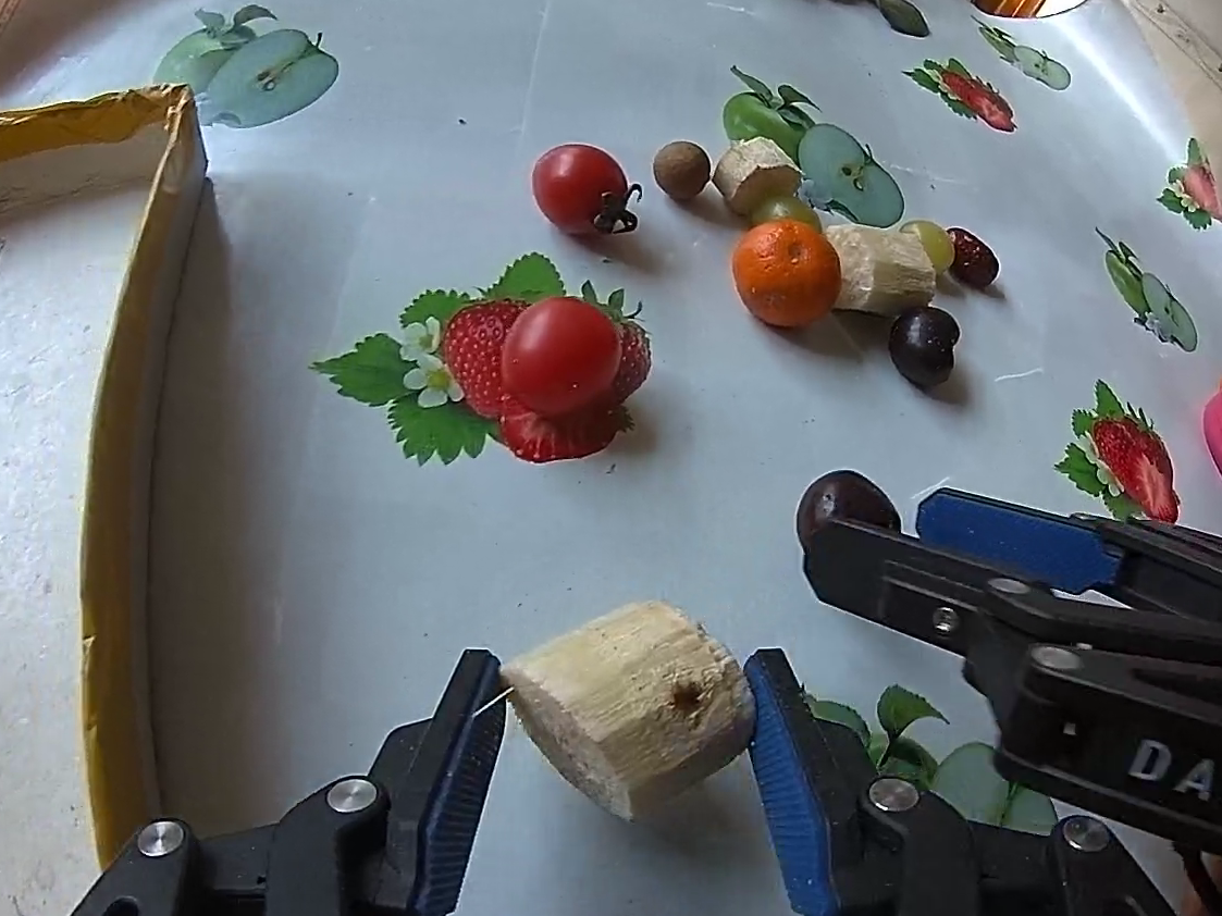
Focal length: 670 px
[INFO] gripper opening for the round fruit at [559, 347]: 3 cm.
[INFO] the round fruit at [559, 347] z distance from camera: 17 cm.
